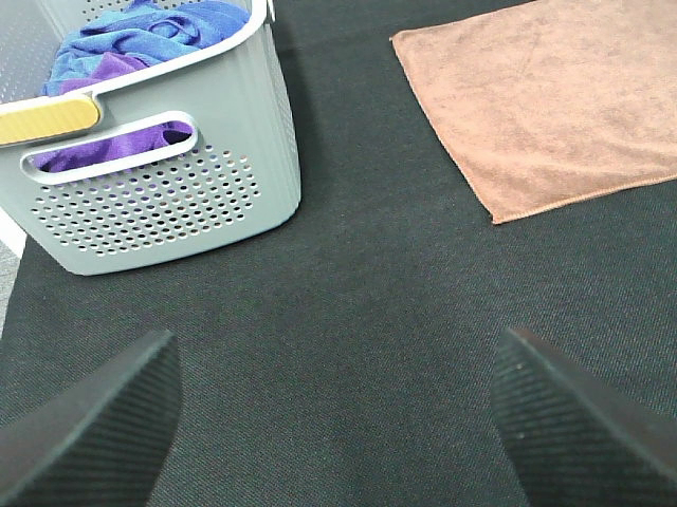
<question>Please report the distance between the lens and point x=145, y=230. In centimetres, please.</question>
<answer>Around 44 centimetres.</answer>
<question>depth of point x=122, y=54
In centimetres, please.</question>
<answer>Somewhere near 56 centimetres.</answer>
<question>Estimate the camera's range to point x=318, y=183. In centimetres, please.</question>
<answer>Roughly 52 centimetres from the viewpoint.</answer>
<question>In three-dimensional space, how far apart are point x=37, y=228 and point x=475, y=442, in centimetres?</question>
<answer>The distance is about 36 centimetres.</answer>
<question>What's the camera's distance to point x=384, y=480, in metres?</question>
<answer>Point x=384, y=480 sits about 0.34 metres away.</answer>
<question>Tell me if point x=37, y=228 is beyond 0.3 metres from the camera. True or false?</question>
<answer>true</answer>
